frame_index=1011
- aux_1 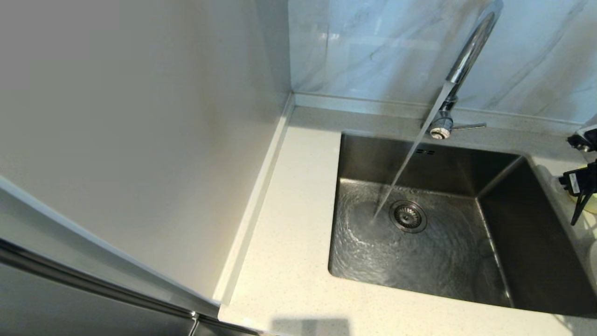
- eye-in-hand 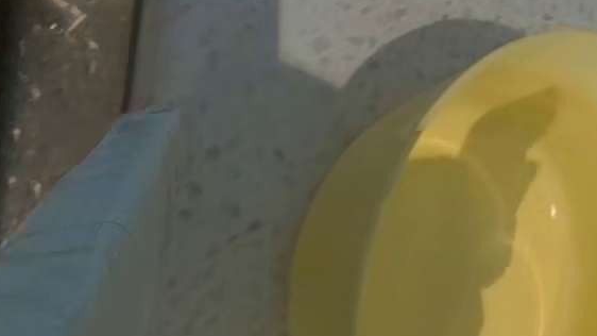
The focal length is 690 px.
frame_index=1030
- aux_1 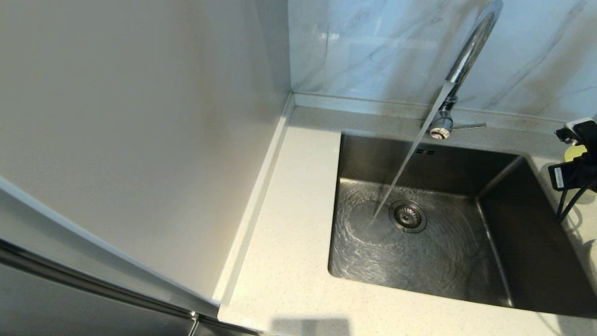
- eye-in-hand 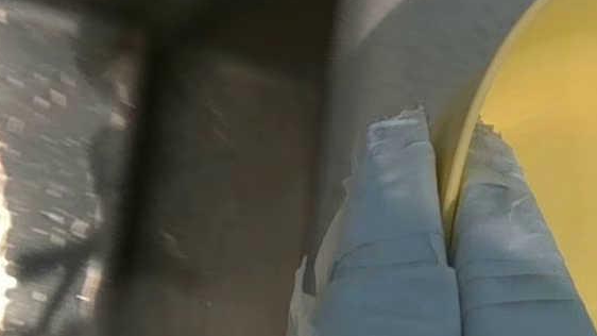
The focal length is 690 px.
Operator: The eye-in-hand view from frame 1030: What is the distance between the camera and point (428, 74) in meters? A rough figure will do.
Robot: roughly 0.21 metres
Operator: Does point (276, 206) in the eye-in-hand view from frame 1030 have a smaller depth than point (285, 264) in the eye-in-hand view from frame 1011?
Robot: no
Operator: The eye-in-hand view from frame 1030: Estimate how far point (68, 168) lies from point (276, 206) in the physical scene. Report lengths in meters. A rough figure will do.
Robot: roughly 0.20 metres
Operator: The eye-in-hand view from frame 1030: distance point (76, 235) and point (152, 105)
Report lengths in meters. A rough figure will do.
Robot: roughly 0.08 metres
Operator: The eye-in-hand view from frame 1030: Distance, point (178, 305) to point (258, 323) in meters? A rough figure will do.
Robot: roughly 0.08 metres
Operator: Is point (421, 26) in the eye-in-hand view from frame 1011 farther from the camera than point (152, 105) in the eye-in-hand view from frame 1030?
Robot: no
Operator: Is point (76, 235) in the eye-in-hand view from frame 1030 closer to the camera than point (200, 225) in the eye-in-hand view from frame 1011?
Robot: no
